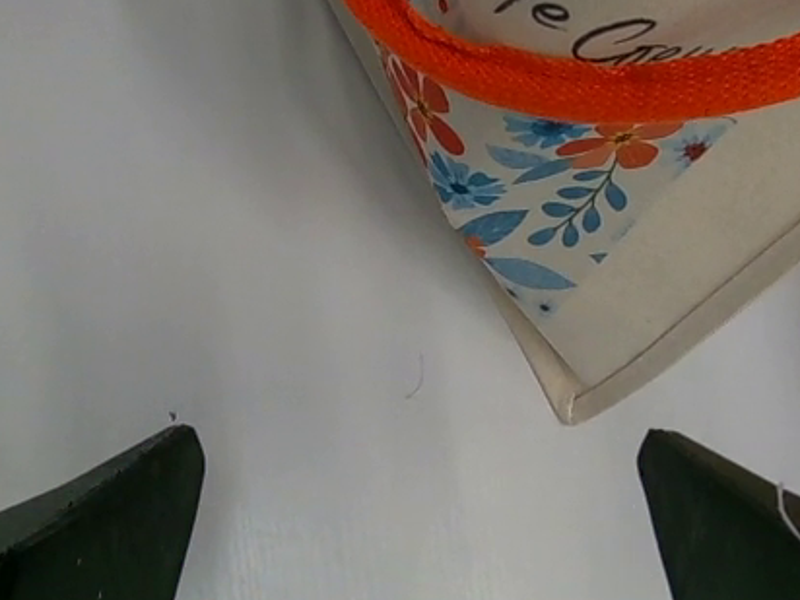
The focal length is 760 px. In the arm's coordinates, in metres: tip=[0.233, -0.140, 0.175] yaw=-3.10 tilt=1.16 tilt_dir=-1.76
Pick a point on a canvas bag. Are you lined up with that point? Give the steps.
Canvas bag: at (686, 76)
Going straight down, the gripper lands at: (226, 492)
Offset right in the image ≈ 0.068 m
Offset up in the image ≈ 0.101 m
Image right, in the arm's axes = (cos(yaw), sin(yaw)) = (cos(-3.10), sin(-3.10)) = (-0.999, -0.042)
Image up, in the arm's axes = (-sin(yaw), cos(yaw)) = (0.042, -0.999)
Move = offset right × image right + offset up × image up = 0.068 × (-0.999, -0.042) + 0.101 × (0.042, -0.999) = (-0.064, -0.104) m
Goal = tip + move = (0.233, -0.140) + (-0.064, -0.104) = (0.169, -0.244) m
Distance to move = √((-0.064)² + (-0.104)²) = 0.122 m
Lined up (within 0.02 m)? 0.122 ≥ 0.02, so no
